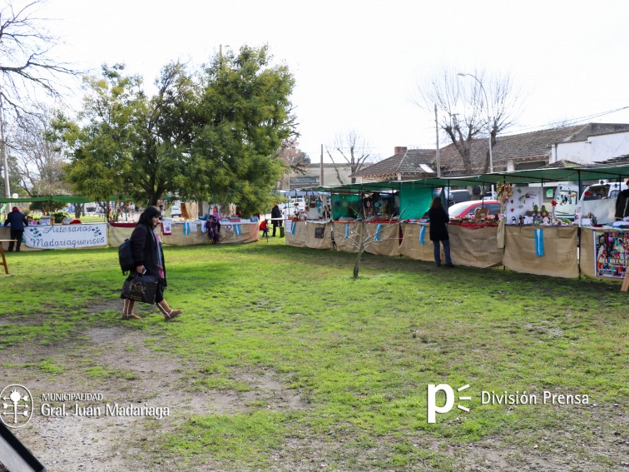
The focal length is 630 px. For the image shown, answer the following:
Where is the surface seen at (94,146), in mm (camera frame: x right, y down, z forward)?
(-8598, -3511, 24473)

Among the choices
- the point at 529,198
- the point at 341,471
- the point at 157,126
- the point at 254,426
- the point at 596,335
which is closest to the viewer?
the point at 341,471

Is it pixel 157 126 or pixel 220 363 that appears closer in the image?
pixel 220 363

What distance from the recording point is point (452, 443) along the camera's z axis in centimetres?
457

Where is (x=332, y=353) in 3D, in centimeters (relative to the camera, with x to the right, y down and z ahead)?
(20, 134, 721)

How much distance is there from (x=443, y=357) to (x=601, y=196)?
16.9m

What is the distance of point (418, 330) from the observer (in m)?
8.29

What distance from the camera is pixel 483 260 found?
48.9ft

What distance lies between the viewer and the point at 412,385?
233 inches

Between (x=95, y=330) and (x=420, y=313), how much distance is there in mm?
4762

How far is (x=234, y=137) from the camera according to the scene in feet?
82.3

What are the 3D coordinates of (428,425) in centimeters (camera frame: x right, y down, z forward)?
(88, 147, 489)

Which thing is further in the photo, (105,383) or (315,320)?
(315,320)

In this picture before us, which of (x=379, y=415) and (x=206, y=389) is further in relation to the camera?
(x=206, y=389)

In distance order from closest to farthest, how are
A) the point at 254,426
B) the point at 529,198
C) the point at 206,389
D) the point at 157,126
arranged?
the point at 254,426, the point at 206,389, the point at 529,198, the point at 157,126

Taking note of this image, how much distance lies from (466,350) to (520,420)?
85.5 inches

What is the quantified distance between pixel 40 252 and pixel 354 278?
52.6 feet

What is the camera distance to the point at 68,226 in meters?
26.1

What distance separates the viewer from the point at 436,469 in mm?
4157

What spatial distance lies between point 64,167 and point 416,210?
587 inches

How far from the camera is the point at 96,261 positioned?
19.7 metres

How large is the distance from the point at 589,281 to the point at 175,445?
9807mm

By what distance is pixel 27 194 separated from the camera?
59743mm
